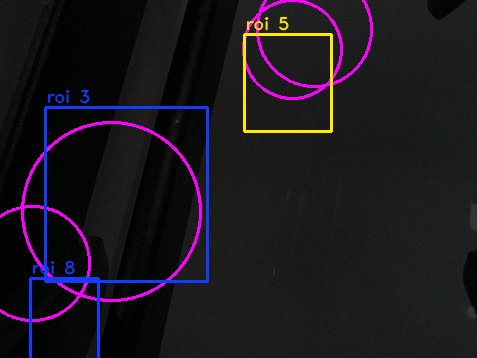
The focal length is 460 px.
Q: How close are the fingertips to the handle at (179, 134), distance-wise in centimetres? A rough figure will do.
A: 4
